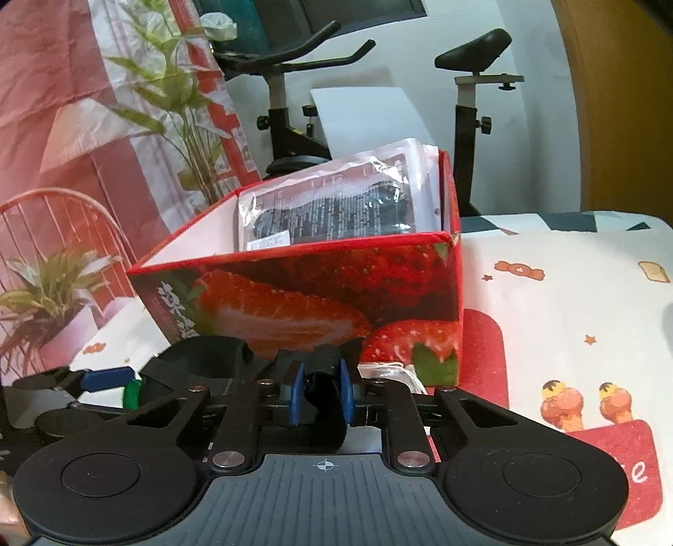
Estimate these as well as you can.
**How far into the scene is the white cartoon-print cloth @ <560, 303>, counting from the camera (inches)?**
9.4 inches

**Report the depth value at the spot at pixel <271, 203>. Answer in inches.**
15.4 inches

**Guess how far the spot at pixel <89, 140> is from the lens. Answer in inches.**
17.1 inches

